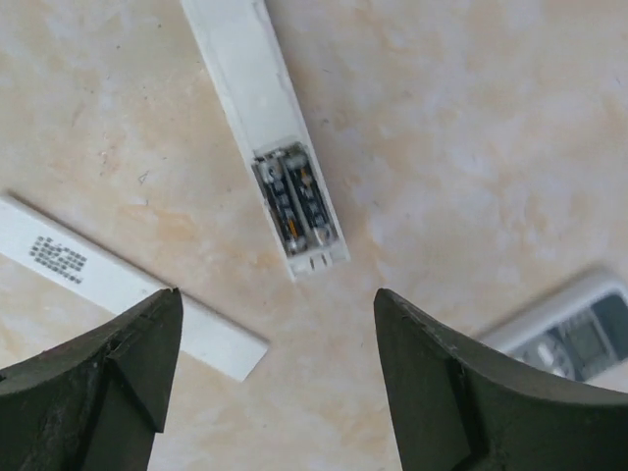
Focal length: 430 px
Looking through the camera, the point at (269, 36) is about 15.9 cm away.
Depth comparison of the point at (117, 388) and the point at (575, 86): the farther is the point at (575, 86).
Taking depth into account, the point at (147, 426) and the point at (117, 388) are 2.6 cm apart.
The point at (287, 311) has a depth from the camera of 22.6 cm.
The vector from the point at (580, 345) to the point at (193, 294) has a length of 20.6 cm.
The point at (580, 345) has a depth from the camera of 23.2 cm.
